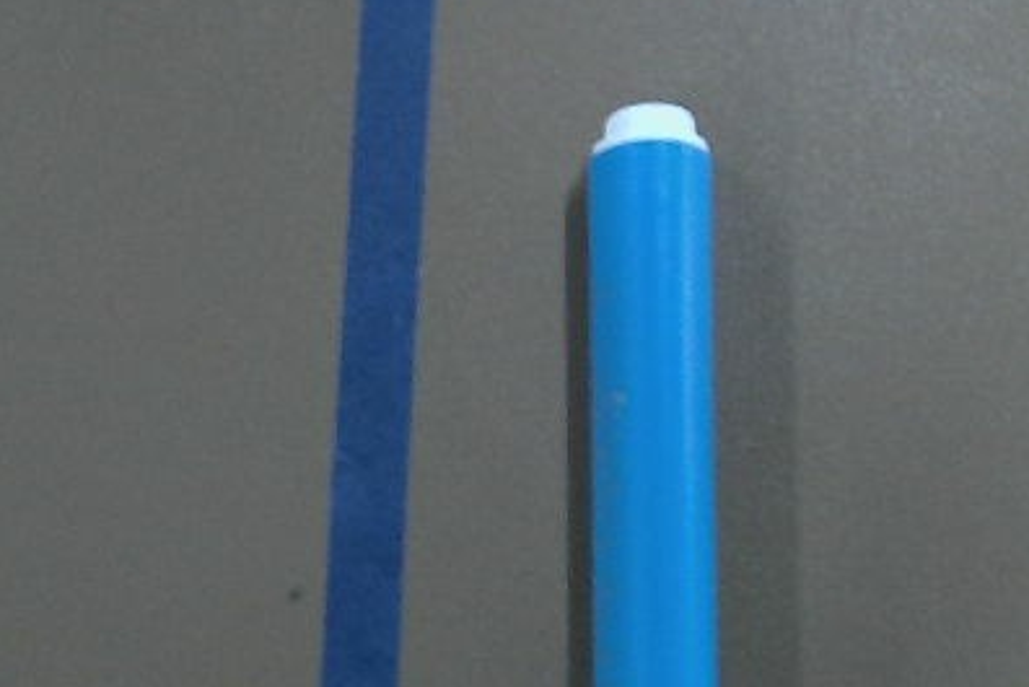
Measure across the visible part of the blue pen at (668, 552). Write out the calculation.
Physical size ~ 1.5 cm
Edges: (595, 554), (714, 552)
Apparent size = sqrt((714 - 595)**2 + (554 - 552)**2) = 119 px
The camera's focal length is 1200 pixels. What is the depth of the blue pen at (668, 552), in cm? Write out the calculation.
Distance from the camera = focal length * physical size / apparent size = 1200 * 1.5 / 119 = 15.1 cm
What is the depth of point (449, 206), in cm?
16.3
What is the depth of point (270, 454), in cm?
15.9
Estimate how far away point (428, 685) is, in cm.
15.7
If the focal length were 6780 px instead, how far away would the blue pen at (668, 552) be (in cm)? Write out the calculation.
Distance from the camera = focal length * physical size / apparent size = 6780 * 1.5 / 119 = 85.5 cm
